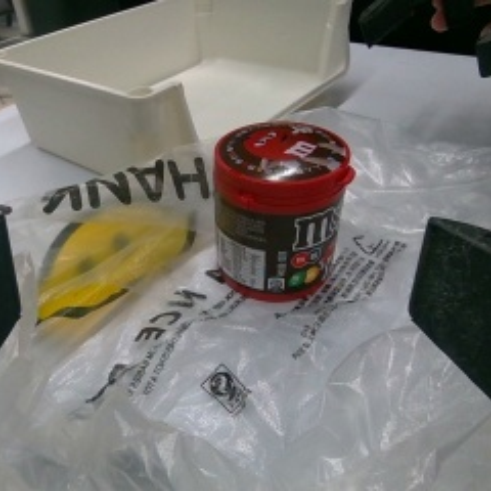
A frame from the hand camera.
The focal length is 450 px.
spatial distance the jar seen at (277, 211) to the bag seen at (242, 410): 86mm.
the jar seen at (277, 211) width, estimated: 59mm.
the jar seen at (277, 211) measured length: 91mm.
distance camera to the jar seen at (277, 211): 198mm.
